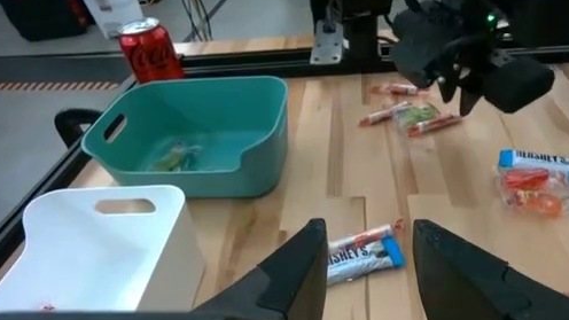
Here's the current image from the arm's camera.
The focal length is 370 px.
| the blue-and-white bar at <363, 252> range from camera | 330 mm |
